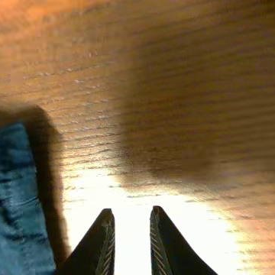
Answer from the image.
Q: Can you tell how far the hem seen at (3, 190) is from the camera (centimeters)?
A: Around 11.7 centimeters
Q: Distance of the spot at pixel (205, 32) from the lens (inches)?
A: Around 4.0 inches
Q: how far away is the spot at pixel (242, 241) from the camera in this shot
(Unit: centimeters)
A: Around 11.4 centimeters
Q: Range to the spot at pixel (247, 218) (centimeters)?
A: Around 11.2 centimeters
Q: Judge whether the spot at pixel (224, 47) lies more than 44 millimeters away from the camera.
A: Yes
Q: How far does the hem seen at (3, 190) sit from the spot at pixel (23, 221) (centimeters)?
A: Around 1.8 centimeters
